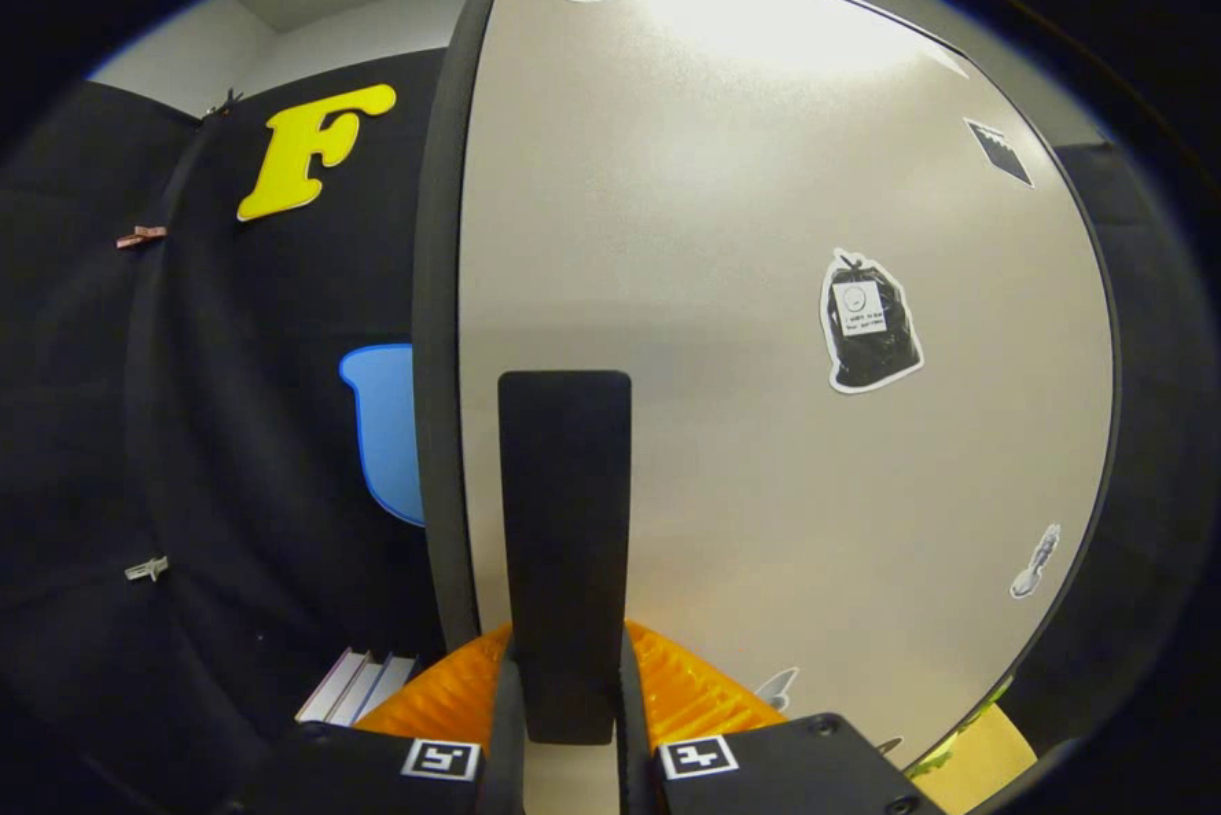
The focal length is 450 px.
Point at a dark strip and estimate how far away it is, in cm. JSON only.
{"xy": [559, 408], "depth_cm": 9.1}
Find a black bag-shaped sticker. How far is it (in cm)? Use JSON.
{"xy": [865, 315], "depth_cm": 12.0}
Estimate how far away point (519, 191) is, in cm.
11.2
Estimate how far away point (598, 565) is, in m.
0.098
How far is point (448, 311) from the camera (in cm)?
12.0
